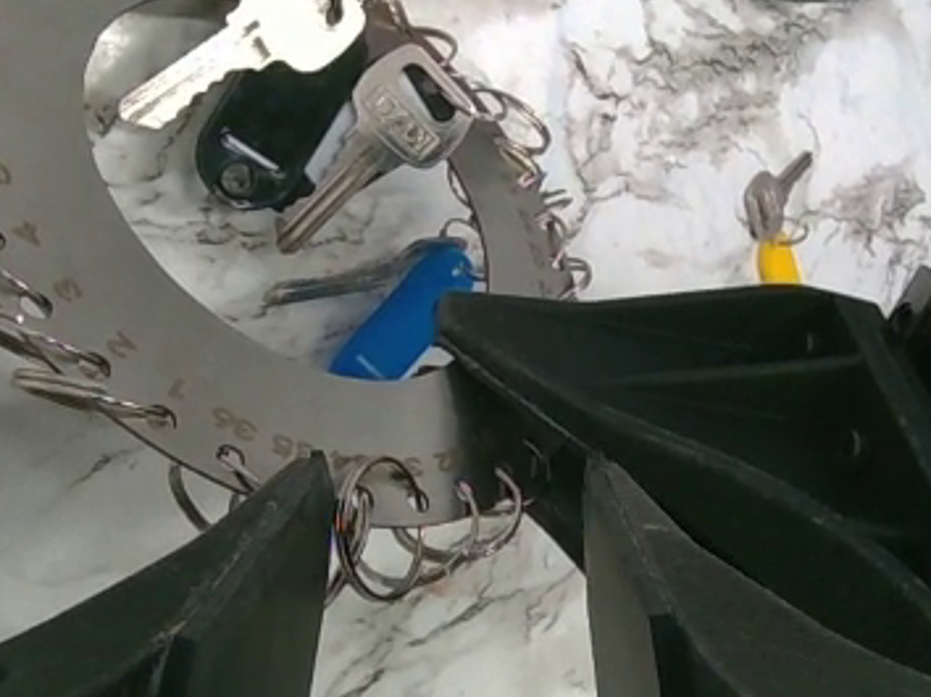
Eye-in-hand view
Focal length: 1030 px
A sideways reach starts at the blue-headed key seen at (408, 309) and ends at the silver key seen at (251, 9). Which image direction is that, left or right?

left

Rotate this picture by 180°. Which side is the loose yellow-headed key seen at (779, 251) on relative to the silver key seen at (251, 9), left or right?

left

